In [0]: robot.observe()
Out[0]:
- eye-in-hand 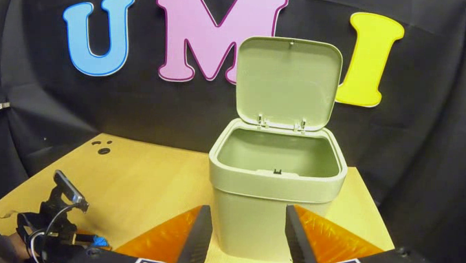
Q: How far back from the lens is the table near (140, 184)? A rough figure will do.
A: 24 inches.
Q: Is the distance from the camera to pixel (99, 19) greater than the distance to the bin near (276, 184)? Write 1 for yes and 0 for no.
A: 1
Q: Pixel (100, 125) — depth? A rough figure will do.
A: 32 inches.
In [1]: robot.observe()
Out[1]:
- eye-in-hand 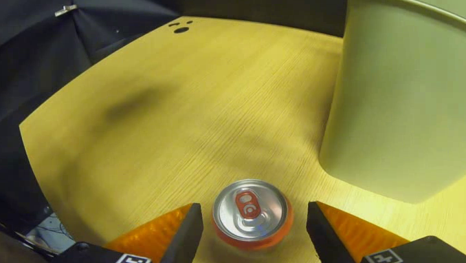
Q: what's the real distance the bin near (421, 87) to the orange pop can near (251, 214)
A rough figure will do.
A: 6 inches.
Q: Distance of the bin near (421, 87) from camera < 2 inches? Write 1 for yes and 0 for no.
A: 0
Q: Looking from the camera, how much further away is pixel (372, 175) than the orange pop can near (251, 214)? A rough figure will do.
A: 3 inches.
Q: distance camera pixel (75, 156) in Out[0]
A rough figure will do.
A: 27 inches.
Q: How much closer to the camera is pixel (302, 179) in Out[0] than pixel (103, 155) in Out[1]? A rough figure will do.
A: 3 inches.
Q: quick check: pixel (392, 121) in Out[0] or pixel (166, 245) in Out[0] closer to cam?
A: Pixel (166, 245) in Out[0].
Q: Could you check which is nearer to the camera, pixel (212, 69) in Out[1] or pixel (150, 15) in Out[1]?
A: Pixel (212, 69) in Out[1].
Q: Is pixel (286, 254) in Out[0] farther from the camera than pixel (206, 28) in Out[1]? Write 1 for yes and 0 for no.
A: 0
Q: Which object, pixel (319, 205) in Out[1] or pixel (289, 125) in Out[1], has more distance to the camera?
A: Pixel (289, 125) in Out[1].
